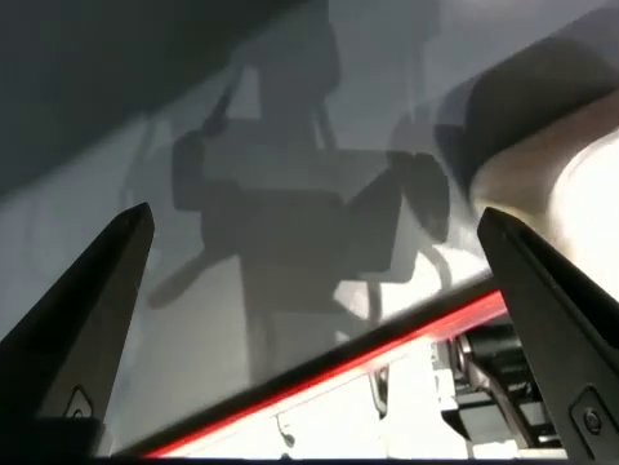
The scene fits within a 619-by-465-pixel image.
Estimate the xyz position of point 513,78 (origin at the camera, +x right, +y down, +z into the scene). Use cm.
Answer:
(8.4, -6.4, 18.0)

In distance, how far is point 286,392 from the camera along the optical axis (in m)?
0.218

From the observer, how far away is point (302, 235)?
0.669ft

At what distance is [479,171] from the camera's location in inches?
7.32

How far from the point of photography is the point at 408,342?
202 millimetres

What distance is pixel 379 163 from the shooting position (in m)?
0.194

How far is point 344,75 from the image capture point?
0.625 feet

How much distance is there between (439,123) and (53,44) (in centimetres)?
18.9

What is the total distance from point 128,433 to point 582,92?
0.907 feet

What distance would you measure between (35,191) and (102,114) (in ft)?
0.187

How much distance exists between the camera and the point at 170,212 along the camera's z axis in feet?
0.688

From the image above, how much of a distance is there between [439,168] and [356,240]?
0.160 ft

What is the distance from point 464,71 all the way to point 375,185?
6.0 centimetres

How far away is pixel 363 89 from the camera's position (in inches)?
7.48

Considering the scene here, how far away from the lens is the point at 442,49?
18.1cm

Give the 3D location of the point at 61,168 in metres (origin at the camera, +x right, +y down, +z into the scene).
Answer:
(-0.129, -0.033, 0.213)

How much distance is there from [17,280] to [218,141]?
13.8cm

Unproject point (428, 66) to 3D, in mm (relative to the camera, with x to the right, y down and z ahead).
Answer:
(50, -70, 183)
